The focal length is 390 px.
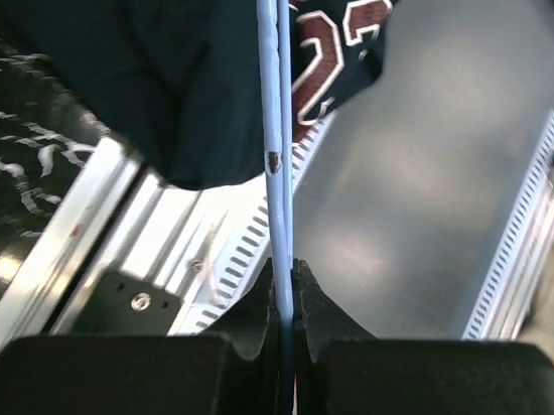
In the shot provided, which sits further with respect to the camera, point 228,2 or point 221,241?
point 221,241

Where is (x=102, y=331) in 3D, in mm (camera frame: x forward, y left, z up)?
(318, 140, -100)

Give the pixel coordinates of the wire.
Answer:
[270, 120]

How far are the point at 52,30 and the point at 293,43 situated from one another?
17.6cm

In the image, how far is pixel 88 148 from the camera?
12.29 inches

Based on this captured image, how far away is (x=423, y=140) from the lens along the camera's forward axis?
0.470 metres

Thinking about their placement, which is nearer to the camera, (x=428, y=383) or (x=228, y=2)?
(x=428, y=383)

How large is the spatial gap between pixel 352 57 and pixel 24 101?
0.256m

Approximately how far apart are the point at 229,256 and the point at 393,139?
23.2 cm

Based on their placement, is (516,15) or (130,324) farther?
(516,15)

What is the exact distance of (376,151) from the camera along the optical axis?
1.437 ft

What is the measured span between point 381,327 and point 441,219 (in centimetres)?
15.9

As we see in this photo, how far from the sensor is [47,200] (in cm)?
30.2

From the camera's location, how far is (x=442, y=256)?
0.499 meters

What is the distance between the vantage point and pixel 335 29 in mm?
321

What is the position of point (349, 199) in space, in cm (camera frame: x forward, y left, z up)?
(42.5, -7.9, 0.8)

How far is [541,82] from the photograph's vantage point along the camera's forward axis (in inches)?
22.57

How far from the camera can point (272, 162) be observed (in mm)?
91
